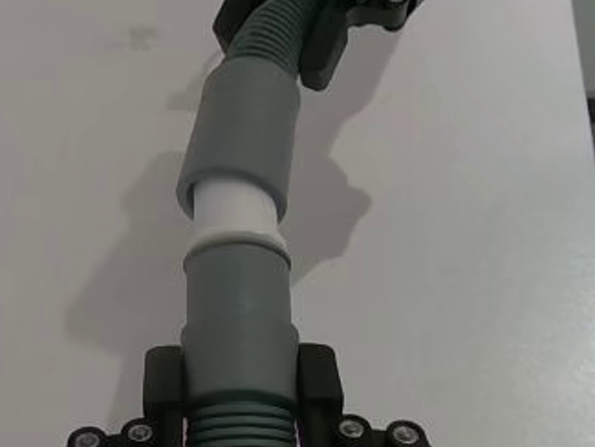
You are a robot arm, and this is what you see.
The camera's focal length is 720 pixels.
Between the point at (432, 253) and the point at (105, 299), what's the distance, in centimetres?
Approximately 13 centimetres.

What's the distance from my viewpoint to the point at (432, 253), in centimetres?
That's 30 centimetres.

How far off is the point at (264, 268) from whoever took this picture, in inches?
Maybe 6 inches.

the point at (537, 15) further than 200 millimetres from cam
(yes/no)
yes

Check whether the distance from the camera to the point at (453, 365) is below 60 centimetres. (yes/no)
yes

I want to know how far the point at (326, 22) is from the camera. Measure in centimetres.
20 centimetres from the camera.

